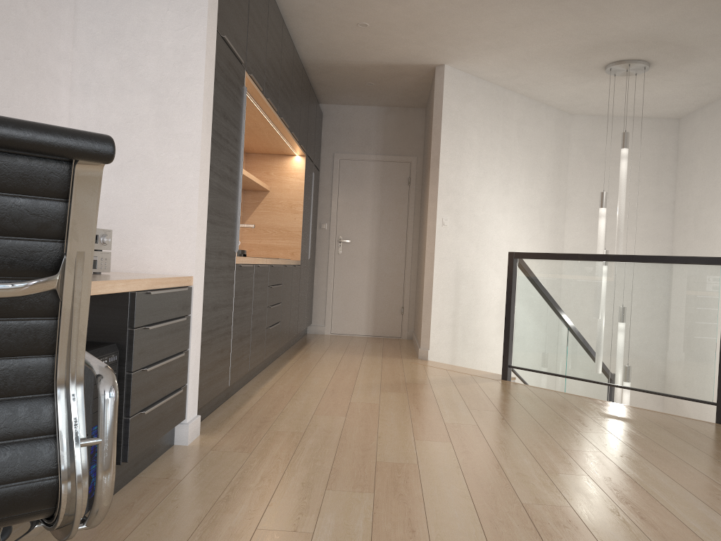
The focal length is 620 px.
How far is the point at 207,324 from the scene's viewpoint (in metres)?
3.02

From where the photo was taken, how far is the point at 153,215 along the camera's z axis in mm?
2773

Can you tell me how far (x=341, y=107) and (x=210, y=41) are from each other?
4609 mm

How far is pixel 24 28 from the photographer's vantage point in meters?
2.42

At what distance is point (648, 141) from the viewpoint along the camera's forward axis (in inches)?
282

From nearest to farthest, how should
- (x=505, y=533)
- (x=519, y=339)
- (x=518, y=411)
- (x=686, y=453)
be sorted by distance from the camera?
(x=505, y=533) → (x=686, y=453) → (x=518, y=411) → (x=519, y=339)

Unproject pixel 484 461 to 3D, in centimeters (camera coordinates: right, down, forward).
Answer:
(55, 84, 277)

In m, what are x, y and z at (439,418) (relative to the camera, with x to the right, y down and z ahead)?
(0.45, 0.83, 3.52)

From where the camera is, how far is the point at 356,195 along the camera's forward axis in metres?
7.31

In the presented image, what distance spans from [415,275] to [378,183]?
1.15 metres

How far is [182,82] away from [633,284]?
3.11 metres

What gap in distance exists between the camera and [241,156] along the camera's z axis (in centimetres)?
351

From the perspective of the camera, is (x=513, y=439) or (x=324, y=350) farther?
(x=324, y=350)

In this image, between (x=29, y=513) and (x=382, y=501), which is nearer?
(x=29, y=513)

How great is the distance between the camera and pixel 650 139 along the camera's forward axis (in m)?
7.16

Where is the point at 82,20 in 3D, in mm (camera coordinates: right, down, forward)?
(-1237, -1112, 2781)

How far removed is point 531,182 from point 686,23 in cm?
242

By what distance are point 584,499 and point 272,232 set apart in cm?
432

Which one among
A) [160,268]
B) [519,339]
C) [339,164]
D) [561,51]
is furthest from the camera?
[339,164]

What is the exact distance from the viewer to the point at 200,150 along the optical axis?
276cm

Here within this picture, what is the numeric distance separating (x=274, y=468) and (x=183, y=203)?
1207 mm

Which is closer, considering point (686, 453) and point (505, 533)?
point (505, 533)

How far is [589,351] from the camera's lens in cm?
438
